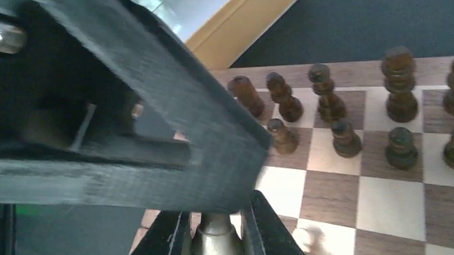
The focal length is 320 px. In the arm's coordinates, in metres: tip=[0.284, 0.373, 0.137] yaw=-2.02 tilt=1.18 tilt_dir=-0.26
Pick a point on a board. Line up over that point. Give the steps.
Board: pixel (398, 223)
Going straight down, the gripper lands at: (215, 209)
Offset right in the picture ≈ 0.053 m
Offset up in the picture ≈ 0.018 m, after correcting for the viewing angle (in raw pixels, the point is below the landing spot)
Picture right, in the arm's axes = (cos(yaw), sin(yaw)) = (cos(-2.02), sin(-2.02)) = (-0.434, -0.901)
Picture up, in the arm's axes = (-sin(yaw), cos(yaw)) = (0.901, -0.434)
Move = offset right × picture right + offset up × picture up = 0.053 × (-0.434, -0.901) + 0.018 × (0.901, -0.434) = (-0.007, -0.056) m
Goal = tip + move = (0.284, 0.373) + (-0.007, -0.056) = (0.277, 0.317) m
Length of the move = √((-0.007)² + (-0.056)²) = 0.056 m
Lined up to begin with (within 0.02 m)? 0.056 ≥ 0.02, so no
